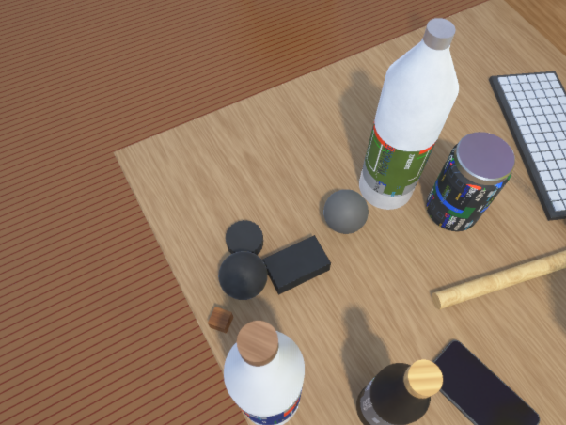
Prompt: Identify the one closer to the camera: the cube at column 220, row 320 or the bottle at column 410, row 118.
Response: the bottle

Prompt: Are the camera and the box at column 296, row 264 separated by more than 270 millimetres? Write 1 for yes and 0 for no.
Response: 1

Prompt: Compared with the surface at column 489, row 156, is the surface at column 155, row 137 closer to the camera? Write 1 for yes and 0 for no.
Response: 0

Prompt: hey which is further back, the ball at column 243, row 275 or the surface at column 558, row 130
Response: the surface at column 558, row 130

